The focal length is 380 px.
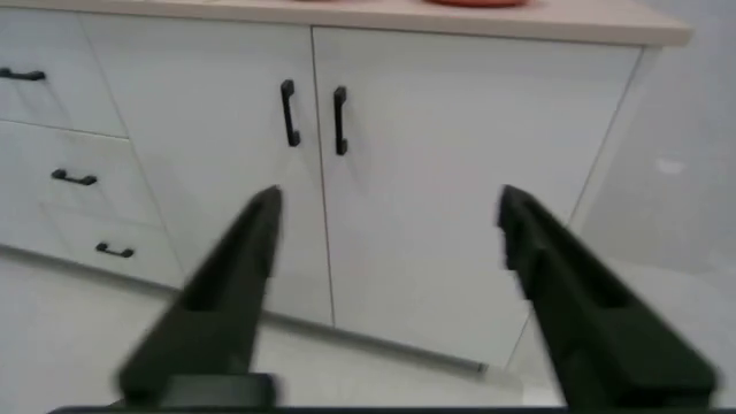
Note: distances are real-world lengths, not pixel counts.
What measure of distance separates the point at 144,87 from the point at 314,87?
1.022 feet

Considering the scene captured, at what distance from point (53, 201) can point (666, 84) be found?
1511mm

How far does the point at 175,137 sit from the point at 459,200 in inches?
19.96

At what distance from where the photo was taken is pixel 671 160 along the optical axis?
3.198ft

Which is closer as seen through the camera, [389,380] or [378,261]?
[378,261]

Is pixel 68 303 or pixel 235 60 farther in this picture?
pixel 68 303

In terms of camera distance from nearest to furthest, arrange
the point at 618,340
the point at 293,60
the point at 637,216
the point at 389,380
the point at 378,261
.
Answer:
the point at 618,340 → the point at 293,60 → the point at 378,261 → the point at 389,380 → the point at 637,216

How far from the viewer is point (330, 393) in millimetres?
856

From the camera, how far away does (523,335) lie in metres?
0.71

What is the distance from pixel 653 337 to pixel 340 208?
59.2cm

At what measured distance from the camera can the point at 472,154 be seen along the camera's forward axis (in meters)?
0.52

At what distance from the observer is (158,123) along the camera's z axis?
0.66 meters

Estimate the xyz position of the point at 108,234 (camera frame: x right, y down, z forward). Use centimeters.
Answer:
(-63.1, 6.7, 92.1)

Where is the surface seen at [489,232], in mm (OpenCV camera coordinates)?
(198, 41, 590)

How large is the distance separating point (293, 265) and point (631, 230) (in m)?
1.02

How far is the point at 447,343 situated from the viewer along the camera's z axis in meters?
0.79

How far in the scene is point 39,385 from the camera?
901 millimetres

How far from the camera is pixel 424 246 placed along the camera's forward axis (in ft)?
2.13

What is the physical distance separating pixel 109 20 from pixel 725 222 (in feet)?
4.92

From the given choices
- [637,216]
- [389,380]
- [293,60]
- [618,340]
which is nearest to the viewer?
[618,340]

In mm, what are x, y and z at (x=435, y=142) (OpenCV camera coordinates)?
(101, -92, 529)

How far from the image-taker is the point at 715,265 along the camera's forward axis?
1107mm
